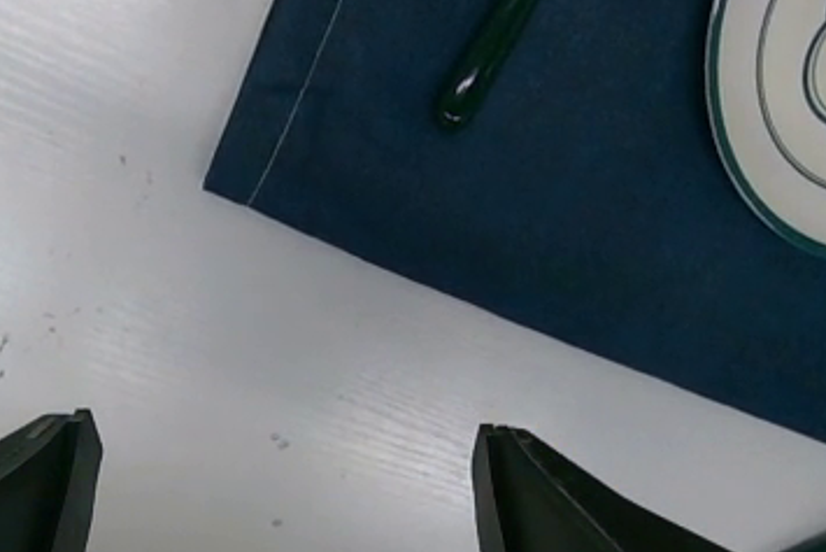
**Question:** How far is the spoon at 489,50 from the end of the gripper fingers?
**Answer:** approx. 225 mm

**Question:** How far is the placemat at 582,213 from the end of the gripper fingers?
**Answer:** approx. 245 mm

